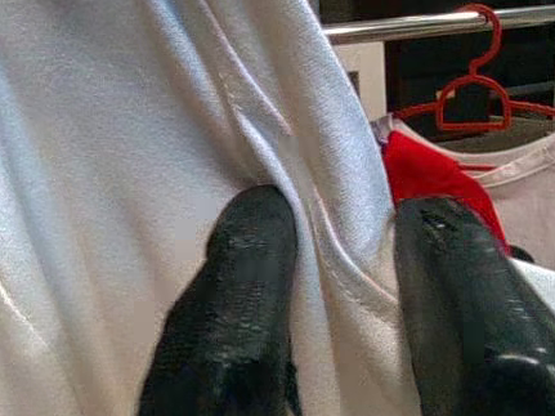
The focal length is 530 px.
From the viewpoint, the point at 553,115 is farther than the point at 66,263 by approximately 0.42m.
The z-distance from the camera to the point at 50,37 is 0.10m.
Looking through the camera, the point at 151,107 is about 0.10m away.
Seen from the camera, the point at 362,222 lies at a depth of 0.09m.
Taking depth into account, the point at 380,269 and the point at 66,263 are 0.07m apart.
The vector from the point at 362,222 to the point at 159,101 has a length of 0.04m.
